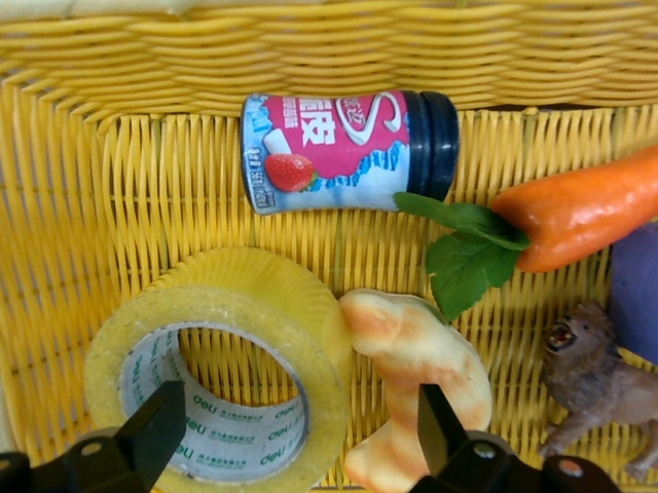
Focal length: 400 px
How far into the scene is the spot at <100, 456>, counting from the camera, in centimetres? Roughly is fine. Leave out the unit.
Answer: 10
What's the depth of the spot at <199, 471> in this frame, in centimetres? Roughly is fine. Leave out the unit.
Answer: 18
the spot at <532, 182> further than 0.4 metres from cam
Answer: No
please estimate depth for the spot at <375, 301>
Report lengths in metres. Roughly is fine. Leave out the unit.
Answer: 0.19
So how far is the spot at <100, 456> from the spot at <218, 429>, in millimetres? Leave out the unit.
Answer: 107
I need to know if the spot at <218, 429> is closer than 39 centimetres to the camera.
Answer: Yes
